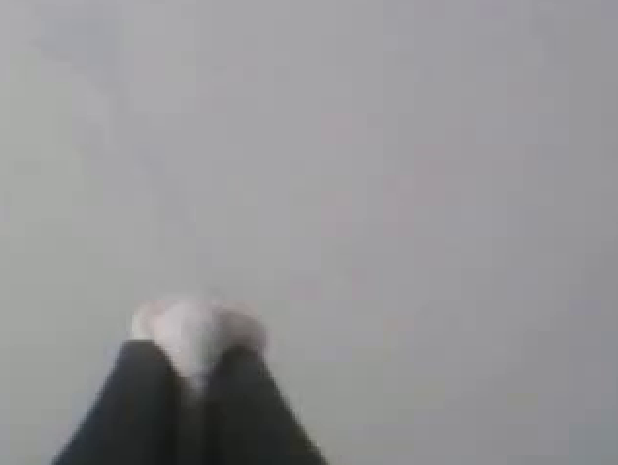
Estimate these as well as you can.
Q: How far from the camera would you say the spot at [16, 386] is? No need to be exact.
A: I'd say 25 centimetres.
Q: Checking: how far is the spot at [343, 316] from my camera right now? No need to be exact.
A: 24 centimetres, roughly.
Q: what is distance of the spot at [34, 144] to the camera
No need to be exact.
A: About 23 centimetres.
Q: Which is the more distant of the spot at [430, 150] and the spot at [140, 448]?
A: The spot at [430, 150] sits farther back.
